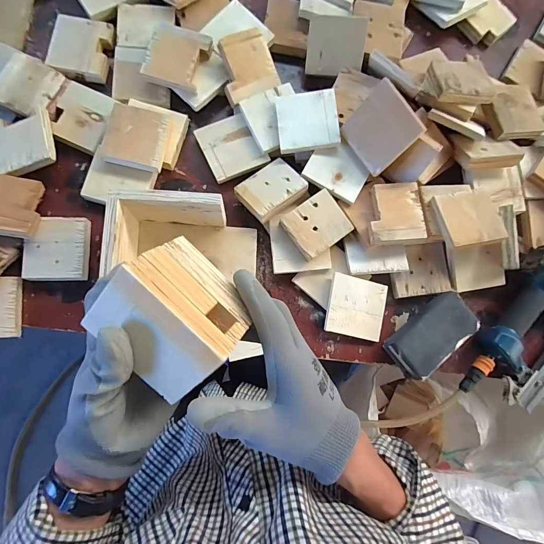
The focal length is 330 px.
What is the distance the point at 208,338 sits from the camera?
0.714 feet

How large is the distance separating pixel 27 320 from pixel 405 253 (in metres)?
0.575

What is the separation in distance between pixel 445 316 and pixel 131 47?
0.646 meters

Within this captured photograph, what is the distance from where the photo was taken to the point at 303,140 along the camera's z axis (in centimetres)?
50.9

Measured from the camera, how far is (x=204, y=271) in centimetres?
26.5

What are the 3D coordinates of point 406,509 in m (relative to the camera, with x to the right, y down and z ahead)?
(0.118, 0.208, 0.261)

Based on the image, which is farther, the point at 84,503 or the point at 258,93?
the point at 258,93

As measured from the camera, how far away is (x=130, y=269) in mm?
213

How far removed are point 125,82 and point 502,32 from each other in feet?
2.133

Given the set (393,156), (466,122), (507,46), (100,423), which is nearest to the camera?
(100,423)

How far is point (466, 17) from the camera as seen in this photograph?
0.606 m

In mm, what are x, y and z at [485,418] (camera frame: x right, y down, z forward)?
(393, 273, 568)

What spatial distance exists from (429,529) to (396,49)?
0.667 m

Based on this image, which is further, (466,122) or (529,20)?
(529,20)

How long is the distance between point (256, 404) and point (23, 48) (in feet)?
2.227

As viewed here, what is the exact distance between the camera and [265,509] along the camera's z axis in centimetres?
24.3

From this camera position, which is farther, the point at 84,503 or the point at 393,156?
the point at 393,156

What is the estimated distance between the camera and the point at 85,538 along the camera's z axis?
0.252 m

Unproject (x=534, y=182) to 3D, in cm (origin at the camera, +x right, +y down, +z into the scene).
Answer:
(43.7, -14.4, 55.7)

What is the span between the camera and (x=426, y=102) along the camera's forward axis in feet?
1.788

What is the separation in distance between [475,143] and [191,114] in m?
0.450

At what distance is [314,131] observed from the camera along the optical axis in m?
0.512

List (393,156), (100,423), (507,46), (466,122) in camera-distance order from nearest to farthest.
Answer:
(100,423), (393,156), (466,122), (507,46)
